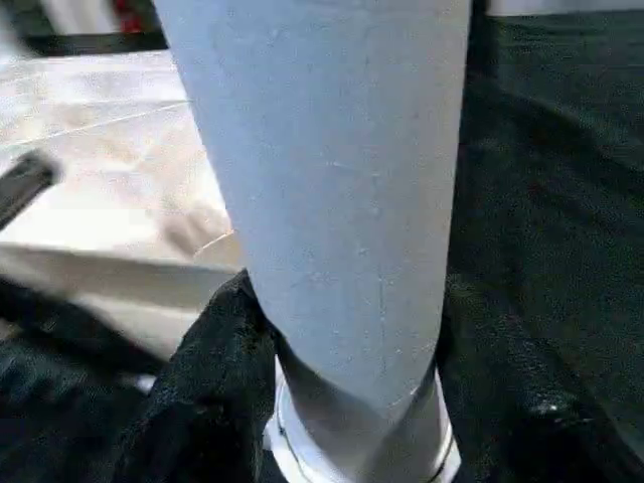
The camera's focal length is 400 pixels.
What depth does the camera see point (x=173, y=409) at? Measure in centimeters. 6.4
